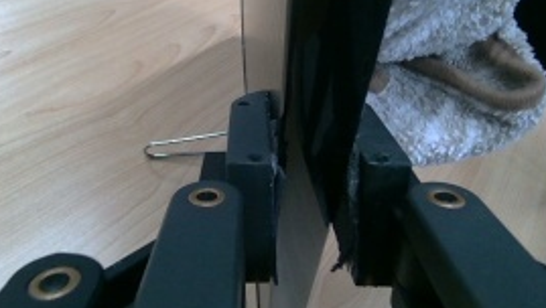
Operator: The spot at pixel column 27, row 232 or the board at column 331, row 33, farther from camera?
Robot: The spot at pixel column 27, row 232 is deeper.
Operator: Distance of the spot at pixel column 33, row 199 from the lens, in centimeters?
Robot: The depth is 25.5 centimeters.
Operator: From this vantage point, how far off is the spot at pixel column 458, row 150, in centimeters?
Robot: Estimated at 16.9 centimeters.
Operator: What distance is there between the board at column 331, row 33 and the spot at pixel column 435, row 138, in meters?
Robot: The distance is about 0.115 meters.
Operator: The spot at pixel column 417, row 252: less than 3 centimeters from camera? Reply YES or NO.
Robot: NO.
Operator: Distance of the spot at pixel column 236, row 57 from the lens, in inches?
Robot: About 15.4 inches.
